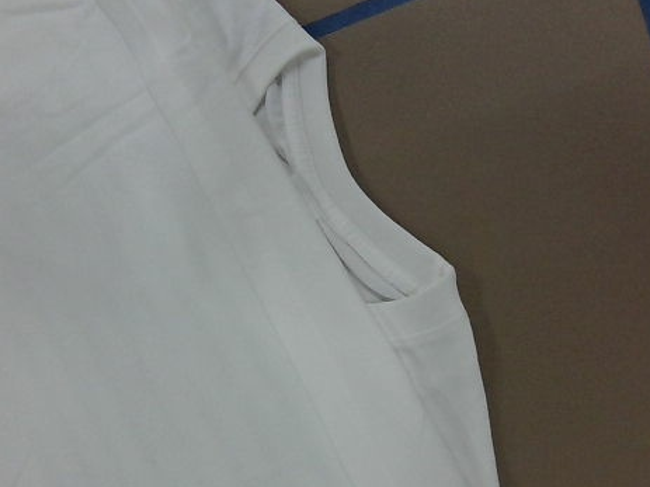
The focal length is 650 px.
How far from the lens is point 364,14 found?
1.188 feet

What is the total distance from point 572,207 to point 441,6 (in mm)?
129

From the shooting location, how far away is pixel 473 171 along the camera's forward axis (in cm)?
34.1

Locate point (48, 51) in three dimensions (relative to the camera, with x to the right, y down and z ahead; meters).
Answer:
(-0.176, -0.123, 0.428)

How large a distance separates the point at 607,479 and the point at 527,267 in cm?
11.3

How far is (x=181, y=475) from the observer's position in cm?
38.8

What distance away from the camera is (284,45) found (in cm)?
36.9

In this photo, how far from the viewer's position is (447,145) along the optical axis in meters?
0.35

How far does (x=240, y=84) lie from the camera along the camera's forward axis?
37.9 cm

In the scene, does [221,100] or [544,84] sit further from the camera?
[221,100]

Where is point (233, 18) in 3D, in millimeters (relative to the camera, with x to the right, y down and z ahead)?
(-53, -130, 381)

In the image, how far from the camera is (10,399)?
1.409 feet

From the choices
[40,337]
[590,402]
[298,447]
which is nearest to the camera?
[590,402]

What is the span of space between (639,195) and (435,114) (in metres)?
0.11

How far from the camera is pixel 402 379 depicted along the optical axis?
0.35 meters

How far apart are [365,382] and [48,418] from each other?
0.682 ft

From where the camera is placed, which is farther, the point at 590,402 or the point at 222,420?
the point at 222,420

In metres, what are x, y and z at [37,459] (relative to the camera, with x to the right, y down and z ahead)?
(-0.180, 0.136, 0.421)

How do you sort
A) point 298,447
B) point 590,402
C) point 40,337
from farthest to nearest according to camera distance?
point 40,337
point 298,447
point 590,402

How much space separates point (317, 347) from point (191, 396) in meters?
0.08

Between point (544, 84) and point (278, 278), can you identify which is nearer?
point (544, 84)

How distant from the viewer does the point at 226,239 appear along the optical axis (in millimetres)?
383

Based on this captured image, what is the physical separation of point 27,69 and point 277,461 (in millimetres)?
294
